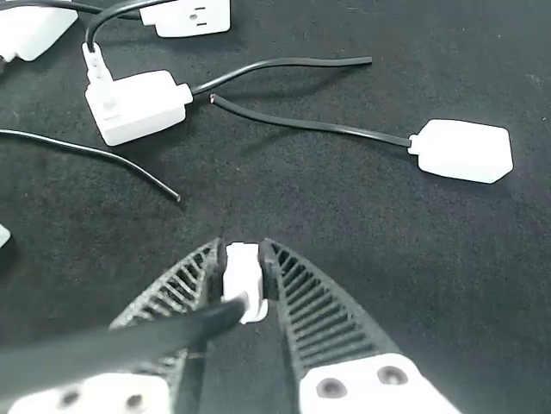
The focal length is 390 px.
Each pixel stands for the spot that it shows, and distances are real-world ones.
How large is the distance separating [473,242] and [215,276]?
166mm

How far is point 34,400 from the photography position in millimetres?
69

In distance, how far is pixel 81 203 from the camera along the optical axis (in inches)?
8.36

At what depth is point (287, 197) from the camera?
8.75 inches

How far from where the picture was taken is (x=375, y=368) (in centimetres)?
7.9

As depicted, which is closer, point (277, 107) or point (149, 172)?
point (149, 172)

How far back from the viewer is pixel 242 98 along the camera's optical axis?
247mm

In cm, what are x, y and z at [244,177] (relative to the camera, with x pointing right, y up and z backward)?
(-1.5, 1.4, -22.5)

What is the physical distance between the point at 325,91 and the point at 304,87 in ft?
0.047

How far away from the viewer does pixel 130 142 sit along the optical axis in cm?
22.9

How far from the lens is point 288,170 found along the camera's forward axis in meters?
0.229

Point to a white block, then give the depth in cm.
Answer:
(461, 151), 21.9 cm

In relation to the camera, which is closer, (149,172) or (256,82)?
(149,172)

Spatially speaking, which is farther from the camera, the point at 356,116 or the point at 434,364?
the point at 356,116

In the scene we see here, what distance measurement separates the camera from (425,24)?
11.20 inches

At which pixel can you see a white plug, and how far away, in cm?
(242,278), 11.9 cm

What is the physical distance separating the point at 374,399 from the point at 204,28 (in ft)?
0.817

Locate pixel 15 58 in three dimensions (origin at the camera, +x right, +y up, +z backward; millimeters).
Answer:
(-161, 90, -247)

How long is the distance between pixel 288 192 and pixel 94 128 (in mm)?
120
